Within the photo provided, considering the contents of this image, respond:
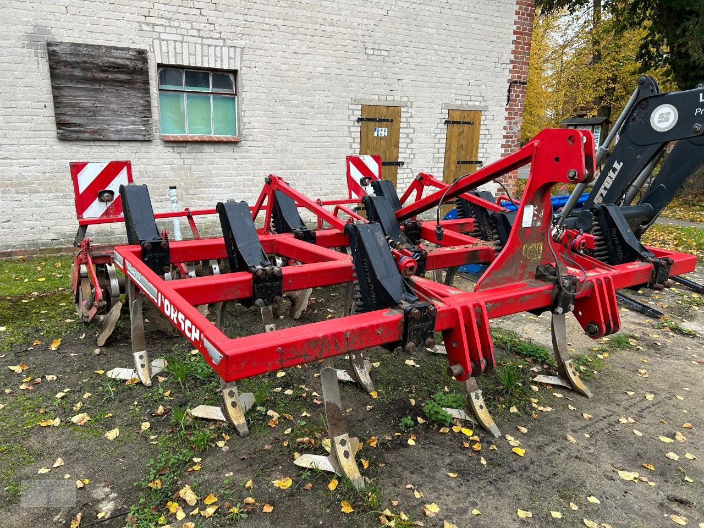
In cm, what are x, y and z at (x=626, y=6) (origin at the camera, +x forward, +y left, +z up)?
(1418, -775, 726)

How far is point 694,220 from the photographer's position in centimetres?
1128

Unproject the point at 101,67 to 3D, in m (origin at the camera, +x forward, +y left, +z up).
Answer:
(6.45, 3.22, 2.53)

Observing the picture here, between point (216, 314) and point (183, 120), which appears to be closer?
point (216, 314)

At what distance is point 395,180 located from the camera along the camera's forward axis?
901 centimetres

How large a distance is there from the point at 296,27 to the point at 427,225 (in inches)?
187

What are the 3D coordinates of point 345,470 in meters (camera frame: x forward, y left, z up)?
(2.47, 0.03, -1.01)

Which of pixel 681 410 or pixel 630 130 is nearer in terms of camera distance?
pixel 681 410

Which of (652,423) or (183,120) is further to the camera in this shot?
(183,120)

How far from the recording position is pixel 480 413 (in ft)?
10.0

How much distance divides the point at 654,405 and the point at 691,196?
1319 centimetres

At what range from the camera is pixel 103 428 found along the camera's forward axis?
296cm

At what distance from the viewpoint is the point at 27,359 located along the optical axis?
3752 millimetres

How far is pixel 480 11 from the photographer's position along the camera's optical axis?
8.92m

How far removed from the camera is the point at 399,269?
8.18ft

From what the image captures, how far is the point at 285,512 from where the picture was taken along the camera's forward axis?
2320 millimetres

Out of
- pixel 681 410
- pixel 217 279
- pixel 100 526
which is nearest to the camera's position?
pixel 100 526

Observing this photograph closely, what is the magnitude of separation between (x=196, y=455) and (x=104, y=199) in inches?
110

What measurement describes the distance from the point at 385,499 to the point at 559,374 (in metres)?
1.88

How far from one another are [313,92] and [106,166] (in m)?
4.17

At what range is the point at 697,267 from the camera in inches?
279

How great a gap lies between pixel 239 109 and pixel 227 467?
5.95 meters

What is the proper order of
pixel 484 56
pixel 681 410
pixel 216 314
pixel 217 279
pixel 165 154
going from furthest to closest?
pixel 484 56
pixel 165 154
pixel 216 314
pixel 681 410
pixel 217 279
